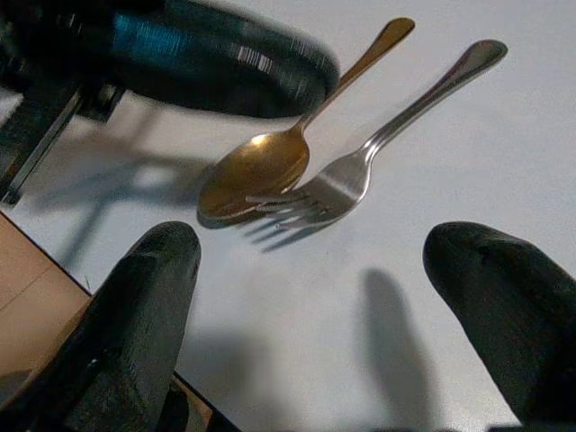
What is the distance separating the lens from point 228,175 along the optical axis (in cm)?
18.2

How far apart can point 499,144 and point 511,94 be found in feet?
0.126

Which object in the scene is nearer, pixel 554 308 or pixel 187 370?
pixel 554 308

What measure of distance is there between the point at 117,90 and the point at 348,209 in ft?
0.334

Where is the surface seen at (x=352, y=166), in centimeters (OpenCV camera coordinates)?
(3.1, -2.2, 17.6)

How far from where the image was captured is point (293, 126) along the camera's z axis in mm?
201

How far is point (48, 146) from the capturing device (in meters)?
0.111

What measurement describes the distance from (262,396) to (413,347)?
2.17 inches

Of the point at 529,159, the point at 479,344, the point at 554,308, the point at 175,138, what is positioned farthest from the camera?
the point at 175,138

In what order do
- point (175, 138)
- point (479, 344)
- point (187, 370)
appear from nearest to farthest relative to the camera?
point (479, 344)
point (187, 370)
point (175, 138)

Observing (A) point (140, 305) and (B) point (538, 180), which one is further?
(B) point (538, 180)

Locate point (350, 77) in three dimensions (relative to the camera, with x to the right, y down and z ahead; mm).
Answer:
(38, -81, 221)

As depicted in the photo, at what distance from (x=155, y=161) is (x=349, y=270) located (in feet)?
0.413

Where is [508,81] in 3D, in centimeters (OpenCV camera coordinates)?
(11.9, -7.1, 19.6)

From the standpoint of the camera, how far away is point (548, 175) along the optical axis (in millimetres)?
158

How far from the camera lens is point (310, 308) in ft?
0.465

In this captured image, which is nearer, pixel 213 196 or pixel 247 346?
pixel 247 346

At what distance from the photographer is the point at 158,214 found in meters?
0.181

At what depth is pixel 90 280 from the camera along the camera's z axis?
16.7 cm

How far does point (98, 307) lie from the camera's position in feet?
0.214

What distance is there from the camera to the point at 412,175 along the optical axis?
16.9cm

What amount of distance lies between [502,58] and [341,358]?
191mm

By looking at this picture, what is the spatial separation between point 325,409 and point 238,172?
0.110m
